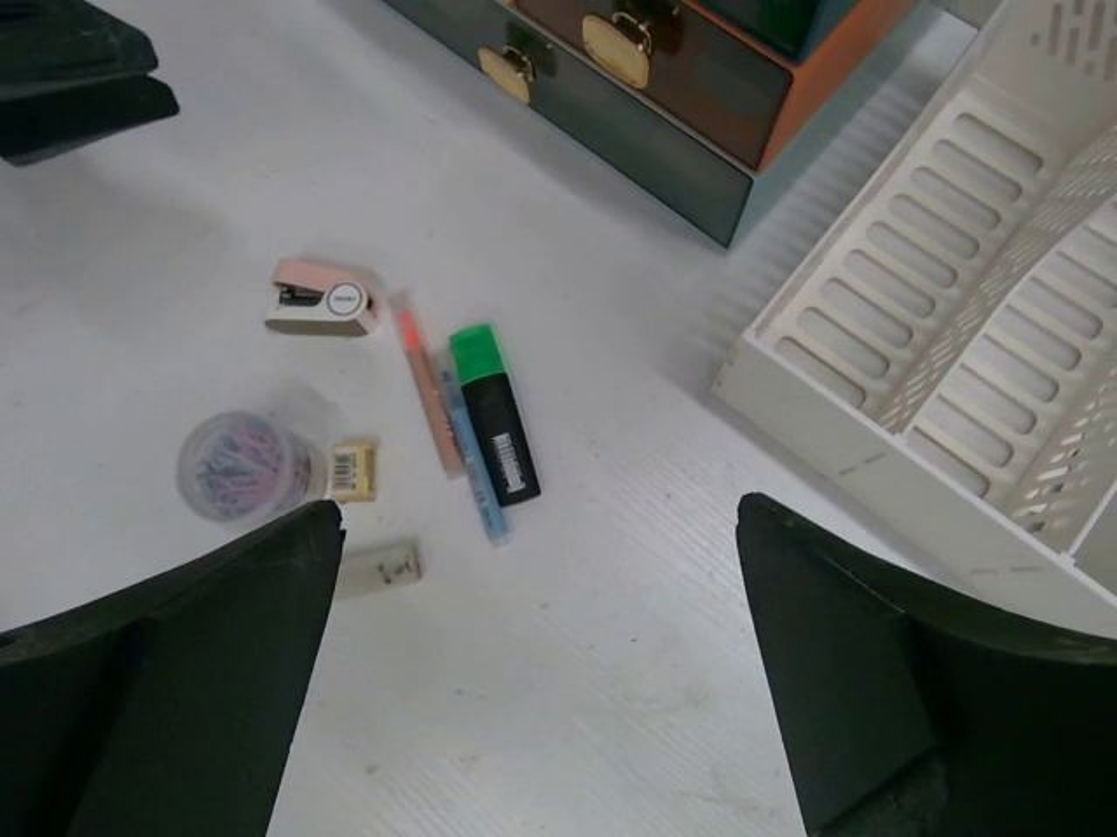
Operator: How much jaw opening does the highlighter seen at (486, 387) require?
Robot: 2.7 cm, roughly.
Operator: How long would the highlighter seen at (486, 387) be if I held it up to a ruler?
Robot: That's around 10.5 cm.
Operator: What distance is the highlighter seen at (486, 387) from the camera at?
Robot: Roughly 38.9 cm.
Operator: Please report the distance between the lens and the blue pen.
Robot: Around 37.9 cm.
